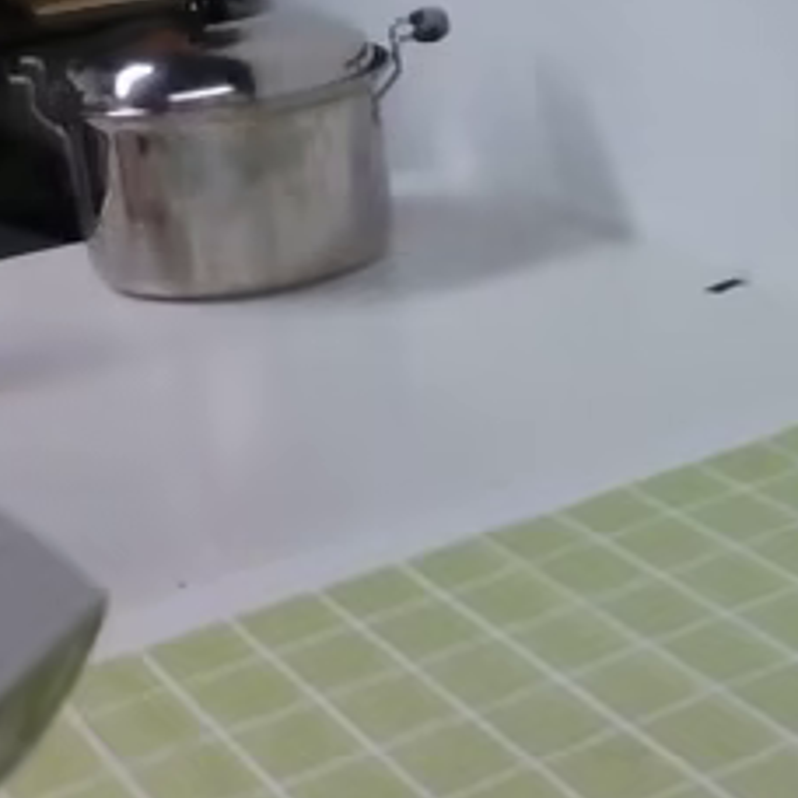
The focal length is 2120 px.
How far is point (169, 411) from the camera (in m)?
1.165
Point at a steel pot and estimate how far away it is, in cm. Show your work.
Pixel: (222, 148)
Edge pixels: (230, 26), (279, 287)
Apparent size = √((279 - 230)² + (287 - 26)²) = 266 px
Actual size ≈ 17.8 cm
Depth = focal length × actual size / apparent size = 2120 × 17.8 / 266 = 141.9 cm
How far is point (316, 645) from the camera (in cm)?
85.0
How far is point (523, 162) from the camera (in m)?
1.539
